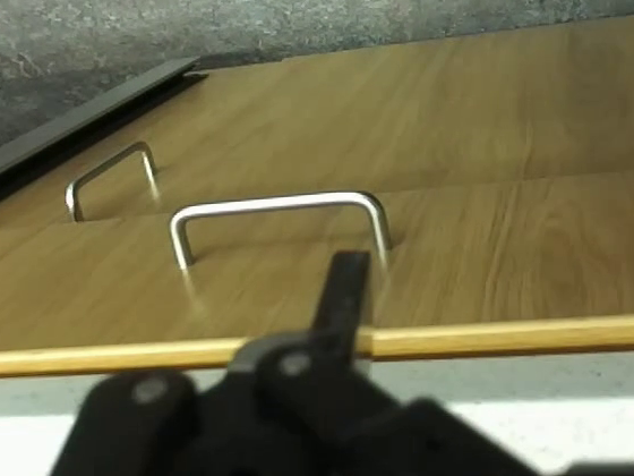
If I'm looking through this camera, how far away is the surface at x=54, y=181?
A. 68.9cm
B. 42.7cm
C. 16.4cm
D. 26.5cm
A
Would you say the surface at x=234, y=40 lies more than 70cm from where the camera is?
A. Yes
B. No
A
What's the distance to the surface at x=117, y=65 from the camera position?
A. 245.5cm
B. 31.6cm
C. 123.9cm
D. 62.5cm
C
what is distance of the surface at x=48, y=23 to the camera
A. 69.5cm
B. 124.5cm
B
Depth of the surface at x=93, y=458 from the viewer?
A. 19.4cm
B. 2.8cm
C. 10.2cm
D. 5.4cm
C
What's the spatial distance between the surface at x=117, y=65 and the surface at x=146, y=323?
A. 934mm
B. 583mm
A
